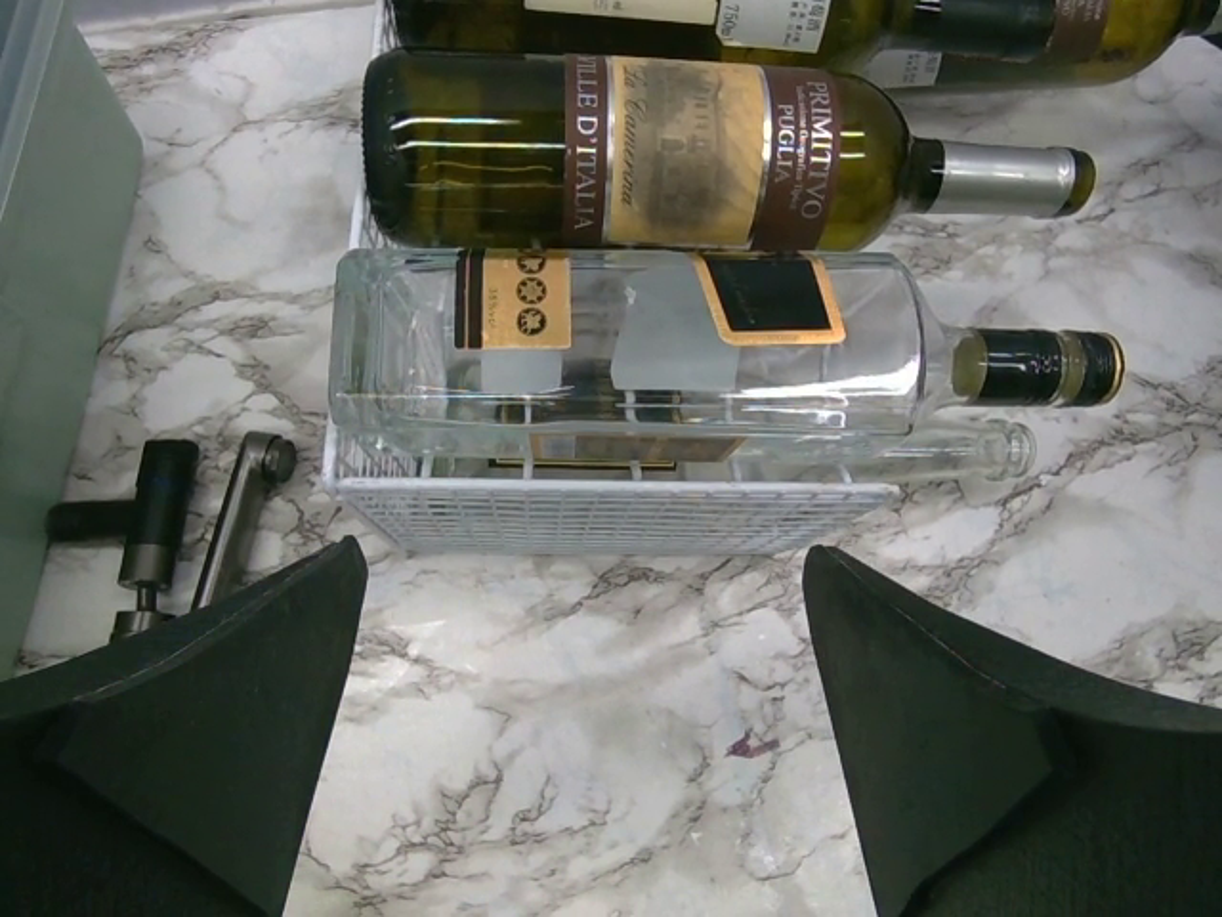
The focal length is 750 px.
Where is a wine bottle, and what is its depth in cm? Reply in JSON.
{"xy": [489, 151], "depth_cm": 26.3}
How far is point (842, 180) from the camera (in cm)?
27.7
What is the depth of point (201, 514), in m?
0.387
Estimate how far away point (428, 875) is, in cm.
35.2
